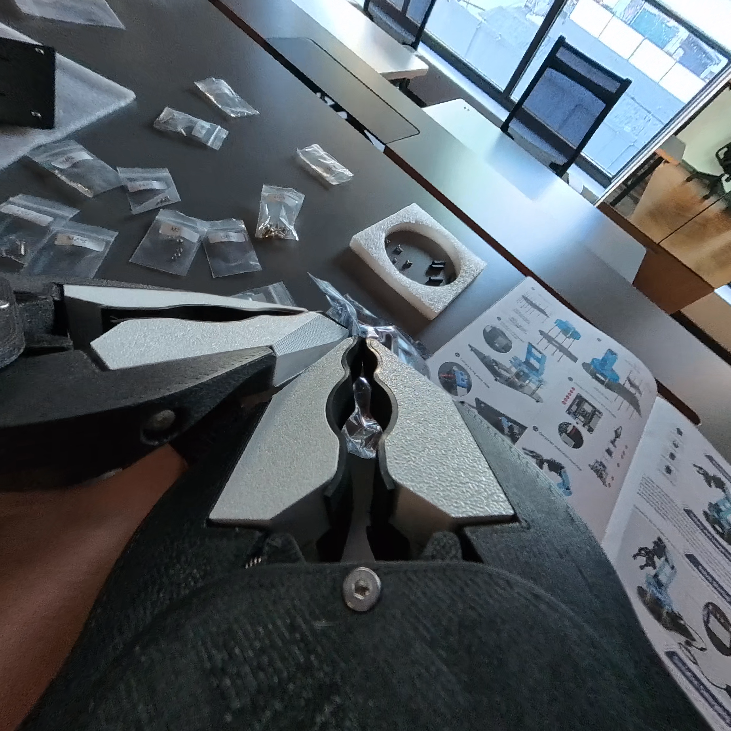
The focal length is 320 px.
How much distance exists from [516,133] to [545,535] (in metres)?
2.43

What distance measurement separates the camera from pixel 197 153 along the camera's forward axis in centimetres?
32.7

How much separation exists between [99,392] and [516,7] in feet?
12.65

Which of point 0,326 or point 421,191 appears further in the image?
point 421,191

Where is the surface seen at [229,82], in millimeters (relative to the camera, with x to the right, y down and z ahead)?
(-170, -353, 402)

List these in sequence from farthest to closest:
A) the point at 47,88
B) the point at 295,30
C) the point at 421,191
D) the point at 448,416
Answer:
the point at 295,30 > the point at 421,191 > the point at 47,88 > the point at 448,416

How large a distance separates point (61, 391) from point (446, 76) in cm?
371.4

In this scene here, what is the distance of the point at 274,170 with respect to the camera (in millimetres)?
352

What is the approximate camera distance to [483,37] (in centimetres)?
269.2

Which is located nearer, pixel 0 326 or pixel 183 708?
pixel 183 708

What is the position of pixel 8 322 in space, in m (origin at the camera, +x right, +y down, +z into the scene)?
(-0.075, -0.009, 0.068)

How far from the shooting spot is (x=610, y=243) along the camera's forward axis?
145.7 centimetres

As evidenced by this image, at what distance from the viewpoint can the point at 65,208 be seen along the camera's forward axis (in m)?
0.25

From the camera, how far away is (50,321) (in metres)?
0.09

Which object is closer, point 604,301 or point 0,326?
point 0,326

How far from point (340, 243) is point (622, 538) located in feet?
1.22

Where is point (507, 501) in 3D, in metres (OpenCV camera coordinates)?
(0.030, 0.029, 0.067)

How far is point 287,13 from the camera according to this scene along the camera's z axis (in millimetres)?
550

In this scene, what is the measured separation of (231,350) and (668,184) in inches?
116.78

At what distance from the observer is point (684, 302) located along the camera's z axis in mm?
2284

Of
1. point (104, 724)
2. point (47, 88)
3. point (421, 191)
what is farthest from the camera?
point (421, 191)

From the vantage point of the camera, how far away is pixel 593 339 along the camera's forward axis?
1.229 feet

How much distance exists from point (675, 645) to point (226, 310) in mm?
389
